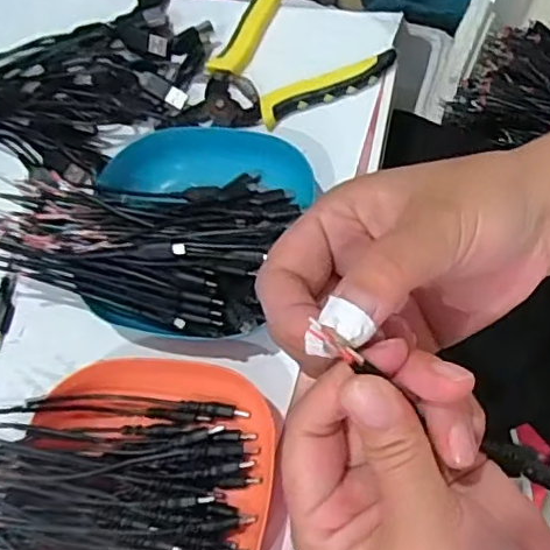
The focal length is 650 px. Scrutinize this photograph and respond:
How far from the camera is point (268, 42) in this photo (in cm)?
48.4

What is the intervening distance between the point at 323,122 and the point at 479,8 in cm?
38.0

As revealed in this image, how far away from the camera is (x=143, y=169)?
1.487ft

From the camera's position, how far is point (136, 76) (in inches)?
19.16

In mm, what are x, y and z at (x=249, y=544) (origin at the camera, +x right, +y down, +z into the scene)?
(-11, 146, 359)

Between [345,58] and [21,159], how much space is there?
23.1cm

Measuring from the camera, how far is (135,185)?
45.4 centimetres

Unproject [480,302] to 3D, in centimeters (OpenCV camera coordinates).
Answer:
(8.3, 1.1, 25.2)

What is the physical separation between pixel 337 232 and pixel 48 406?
227 millimetres

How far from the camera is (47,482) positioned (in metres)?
0.375

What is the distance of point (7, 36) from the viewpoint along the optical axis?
1.790 ft

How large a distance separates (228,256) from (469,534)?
235 millimetres

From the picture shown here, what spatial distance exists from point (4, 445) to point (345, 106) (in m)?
0.293

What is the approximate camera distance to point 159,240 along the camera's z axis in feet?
1.336

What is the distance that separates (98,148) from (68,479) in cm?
22.9

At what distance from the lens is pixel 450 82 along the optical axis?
708 mm

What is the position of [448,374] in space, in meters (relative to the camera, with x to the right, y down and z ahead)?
(0.056, 0.032, 0.204)

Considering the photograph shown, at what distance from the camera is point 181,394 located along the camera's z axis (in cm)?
40.0
